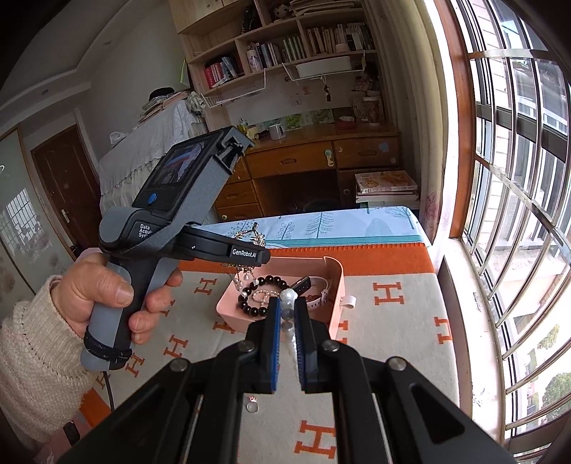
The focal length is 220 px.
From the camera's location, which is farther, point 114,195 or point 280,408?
point 114,195

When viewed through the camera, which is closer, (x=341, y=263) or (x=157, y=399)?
(x=157, y=399)

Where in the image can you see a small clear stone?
(252, 407)

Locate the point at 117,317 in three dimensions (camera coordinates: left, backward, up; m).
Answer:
(0.123, -0.118, -0.052)

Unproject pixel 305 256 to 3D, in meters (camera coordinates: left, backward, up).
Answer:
(-0.037, -0.419, -0.021)

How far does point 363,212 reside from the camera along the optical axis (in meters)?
0.492

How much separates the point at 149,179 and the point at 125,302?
116 millimetres

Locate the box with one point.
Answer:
(337, 286)

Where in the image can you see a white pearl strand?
(288, 296)

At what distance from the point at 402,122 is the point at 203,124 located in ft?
4.234

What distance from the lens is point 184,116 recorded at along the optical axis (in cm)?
117.5

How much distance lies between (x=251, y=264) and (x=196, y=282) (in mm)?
327

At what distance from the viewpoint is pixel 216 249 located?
14.2 cm

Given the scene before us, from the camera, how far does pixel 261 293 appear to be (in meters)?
0.371

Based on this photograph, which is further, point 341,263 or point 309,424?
point 341,263

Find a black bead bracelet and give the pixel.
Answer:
[264, 281]

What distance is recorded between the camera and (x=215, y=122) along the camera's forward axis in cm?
134.5

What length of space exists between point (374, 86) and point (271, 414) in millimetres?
1557

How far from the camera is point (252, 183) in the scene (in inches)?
48.82

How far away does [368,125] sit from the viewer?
1019 mm

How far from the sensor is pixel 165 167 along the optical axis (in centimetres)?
16.2
